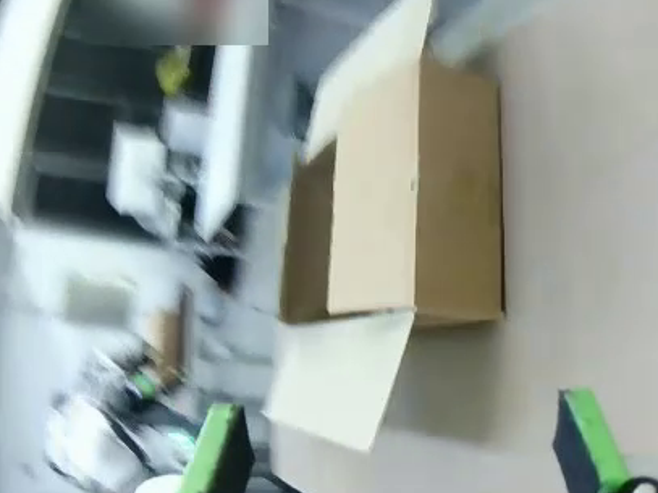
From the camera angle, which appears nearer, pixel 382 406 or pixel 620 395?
pixel 620 395

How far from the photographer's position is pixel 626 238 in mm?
412

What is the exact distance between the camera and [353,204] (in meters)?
0.593

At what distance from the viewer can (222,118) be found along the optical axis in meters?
2.158

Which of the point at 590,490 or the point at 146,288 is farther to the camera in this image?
the point at 146,288

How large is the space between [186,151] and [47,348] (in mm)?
2147

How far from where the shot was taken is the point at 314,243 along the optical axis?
842 mm

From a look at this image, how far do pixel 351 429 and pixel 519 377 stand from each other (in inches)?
6.48

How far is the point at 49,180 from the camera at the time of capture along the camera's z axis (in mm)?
5001

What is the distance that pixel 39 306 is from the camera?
4.802 metres

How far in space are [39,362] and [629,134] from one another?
5.278m

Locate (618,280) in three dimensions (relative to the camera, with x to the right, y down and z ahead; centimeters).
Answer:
(22.3, 2.7, 41.5)

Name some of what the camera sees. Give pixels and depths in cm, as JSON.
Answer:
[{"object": "box", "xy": [400, 206], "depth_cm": 53.4}]

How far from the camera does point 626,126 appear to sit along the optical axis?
0.420 m

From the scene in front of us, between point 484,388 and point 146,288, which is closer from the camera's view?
point 484,388

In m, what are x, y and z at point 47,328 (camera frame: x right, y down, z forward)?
(-2.519, 0.733, 4.816)

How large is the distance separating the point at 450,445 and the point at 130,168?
4279 mm

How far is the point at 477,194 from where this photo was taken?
0.555m
